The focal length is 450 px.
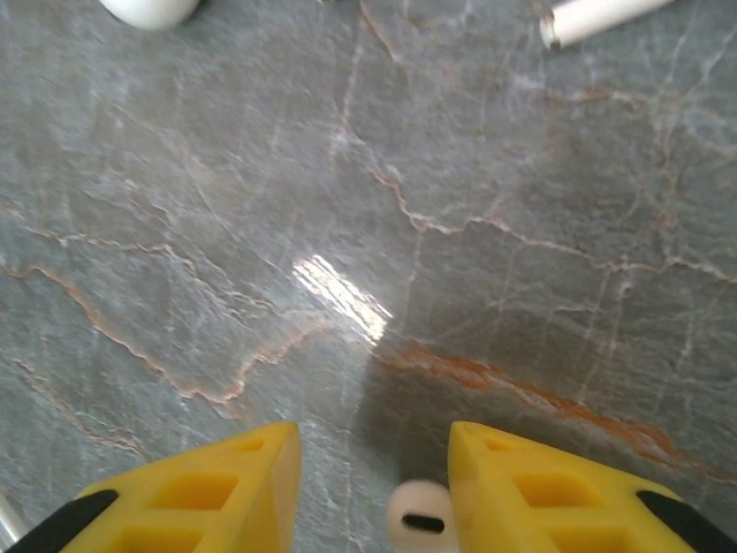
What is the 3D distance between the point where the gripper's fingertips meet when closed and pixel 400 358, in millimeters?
18

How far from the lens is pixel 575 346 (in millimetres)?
83

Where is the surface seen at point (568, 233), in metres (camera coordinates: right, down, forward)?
(0.035, -0.007, 0.081)

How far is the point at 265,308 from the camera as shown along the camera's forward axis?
11.4 centimetres

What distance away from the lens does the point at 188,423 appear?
0.131 metres

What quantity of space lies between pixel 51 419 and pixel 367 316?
0.140 m

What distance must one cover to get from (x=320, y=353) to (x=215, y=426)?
44mm

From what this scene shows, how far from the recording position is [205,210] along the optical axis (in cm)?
11.8

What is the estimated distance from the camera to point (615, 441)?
82 millimetres

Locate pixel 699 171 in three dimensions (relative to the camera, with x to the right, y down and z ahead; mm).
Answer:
(52, -16, 71)

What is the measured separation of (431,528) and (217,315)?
7.5 cm

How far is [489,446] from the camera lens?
7.9 cm

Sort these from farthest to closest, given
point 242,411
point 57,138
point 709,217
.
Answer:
1. point 57,138
2. point 242,411
3. point 709,217

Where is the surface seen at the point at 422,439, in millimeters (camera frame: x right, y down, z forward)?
(11, 37, 99)

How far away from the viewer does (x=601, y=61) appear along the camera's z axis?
76 millimetres

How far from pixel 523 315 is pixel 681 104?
43 mm

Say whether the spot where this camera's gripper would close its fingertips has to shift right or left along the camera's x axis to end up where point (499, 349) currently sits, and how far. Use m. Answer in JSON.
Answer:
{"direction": "right", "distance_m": 0.025}

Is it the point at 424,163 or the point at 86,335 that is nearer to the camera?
the point at 424,163

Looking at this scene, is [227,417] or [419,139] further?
[227,417]

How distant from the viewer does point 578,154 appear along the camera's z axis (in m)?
0.079

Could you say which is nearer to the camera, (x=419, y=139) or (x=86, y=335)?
(x=419, y=139)

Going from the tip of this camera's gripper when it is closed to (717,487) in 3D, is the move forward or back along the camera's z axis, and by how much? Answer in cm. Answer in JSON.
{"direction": "back", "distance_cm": 1.8}

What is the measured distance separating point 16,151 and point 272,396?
0.126 metres

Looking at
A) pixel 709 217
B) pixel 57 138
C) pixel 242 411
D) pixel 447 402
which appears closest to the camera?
pixel 709 217

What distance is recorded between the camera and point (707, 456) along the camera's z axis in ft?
0.249

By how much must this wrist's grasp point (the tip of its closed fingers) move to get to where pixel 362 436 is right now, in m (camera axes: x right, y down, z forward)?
(-0.003, 0.003, 0.012)
